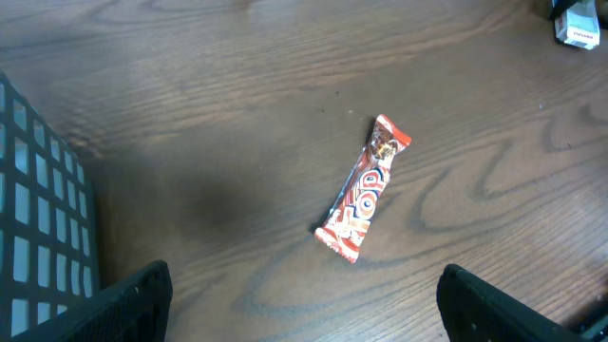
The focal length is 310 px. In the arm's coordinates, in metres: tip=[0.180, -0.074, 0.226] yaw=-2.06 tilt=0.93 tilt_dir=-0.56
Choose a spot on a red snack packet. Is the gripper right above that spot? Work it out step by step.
Red snack packet: pixel (343, 231)
Going straight down, the gripper lands at: (284, 312)
Gap right in the image ≈ 0.062 m
Gap up in the image ≈ 0.082 m
Image right, in the arm's axes = (cos(yaw), sin(yaw)) = (cos(-2.06), sin(-2.06)) = (-0.470, -0.883)
Image up, in the arm's axes = (-sin(yaw), cos(yaw)) = (0.883, -0.470)
Move = gap right × image right + gap up × image up = 0.062 × (-0.470, -0.883) + 0.082 × (0.883, -0.470) = (0.043, -0.093) m
Goal = tip + move = (0.180, -0.074) + (0.043, -0.093) = (0.223, -0.167) m
Length of the move = √(0.043² + (-0.093)²) = 0.102 m
Lined up (within 0.02 m)? 0.102 ≥ 0.02, so no
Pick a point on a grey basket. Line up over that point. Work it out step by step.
Grey basket: pixel (49, 269)
Going straight down, the gripper lands at: (284, 312)
Gap right in the image ≈ -0.159 m
Gap up in the image ≈ 0.020 m
Image right, in the arm's axes = (cos(yaw), sin(yaw)) = (cos(-2.06), sin(-2.06)) = (-0.470, -0.883)
Image up, in the arm's axes = (-sin(yaw), cos(yaw)) = (0.883, -0.470)
Move = gap right × image right + gap up × image up = -0.159 × (-0.470, -0.883) + 0.020 × (0.883, -0.470) = (0.092, 0.131) m
Goal = tip + move = (0.180, -0.074) + (0.092, 0.131) = (0.272, 0.057) m
Length of the move = √(0.092² + 0.131²) = 0.160 m
Lined up before the move (within 0.02 m)? 0.160 ≥ 0.02, so no
